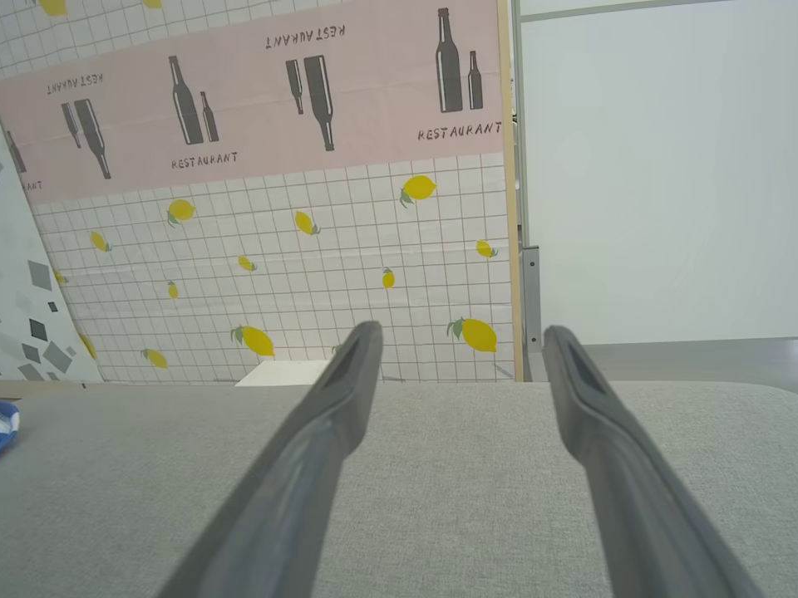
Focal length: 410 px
Question: From the gripper camera's point of view, where exactly is the pink RESTAURANT banner? Please answer with x, y, z in cm using the axes x right, y down, z forward.
Answer: (-20.0, -43.8, 85.4)

Question: x, y, z in cm of the grid relative to the camera (x right, y down, z forward)?
Answer: (-33.2, -0.7, 102.5)

